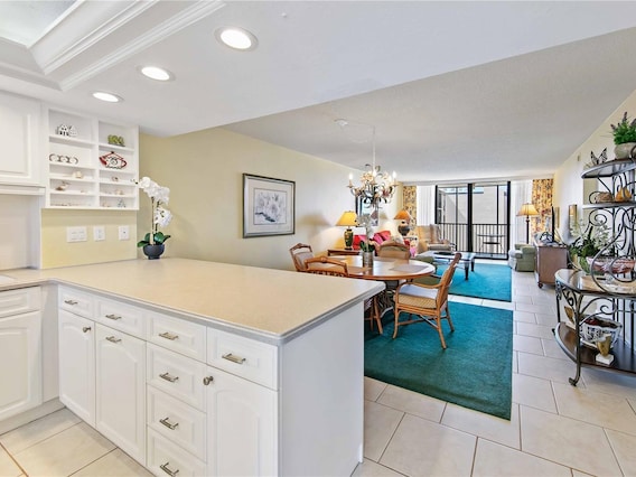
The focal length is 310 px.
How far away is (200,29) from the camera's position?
141cm

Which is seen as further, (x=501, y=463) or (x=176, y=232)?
(x=176, y=232)

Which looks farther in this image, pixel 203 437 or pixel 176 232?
pixel 176 232

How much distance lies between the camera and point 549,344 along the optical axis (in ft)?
9.87

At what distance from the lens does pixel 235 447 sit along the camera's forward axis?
121 centimetres

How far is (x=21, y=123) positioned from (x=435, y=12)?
2.68m

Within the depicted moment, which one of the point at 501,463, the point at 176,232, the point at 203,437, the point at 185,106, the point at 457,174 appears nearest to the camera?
the point at 203,437

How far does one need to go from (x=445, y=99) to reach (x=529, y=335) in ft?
8.59

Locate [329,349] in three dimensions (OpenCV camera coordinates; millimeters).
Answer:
(55, 487, 1359)

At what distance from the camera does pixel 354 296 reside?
58.9 inches

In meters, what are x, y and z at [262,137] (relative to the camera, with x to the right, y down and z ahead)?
(-0.74, -1.38, 4.26)

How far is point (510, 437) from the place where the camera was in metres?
1.79

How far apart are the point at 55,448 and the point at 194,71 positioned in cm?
230

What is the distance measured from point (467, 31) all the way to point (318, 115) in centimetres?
217

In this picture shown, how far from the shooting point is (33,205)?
245 centimetres

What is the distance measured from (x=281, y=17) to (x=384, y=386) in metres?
2.42

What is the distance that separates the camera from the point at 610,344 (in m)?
2.31

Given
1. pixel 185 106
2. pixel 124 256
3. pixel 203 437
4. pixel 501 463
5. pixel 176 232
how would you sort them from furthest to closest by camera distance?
pixel 176 232 → pixel 124 256 → pixel 185 106 → pixel 501 463 → pixel 203 437

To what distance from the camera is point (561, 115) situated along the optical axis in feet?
10.6

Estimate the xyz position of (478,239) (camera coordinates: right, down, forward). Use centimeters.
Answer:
(508, 2, 956)

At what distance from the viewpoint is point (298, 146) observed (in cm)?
475

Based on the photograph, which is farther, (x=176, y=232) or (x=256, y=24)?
(x=176, y=232)

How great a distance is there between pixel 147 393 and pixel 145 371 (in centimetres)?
11
